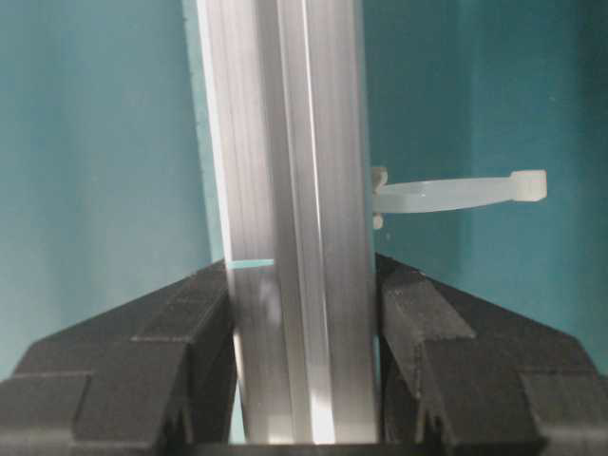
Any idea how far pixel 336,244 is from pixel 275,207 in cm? 1.3 cm
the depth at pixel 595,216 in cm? 26.2 cm
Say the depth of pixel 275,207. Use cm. 11.2 cm
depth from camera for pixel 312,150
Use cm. 11.0 cm
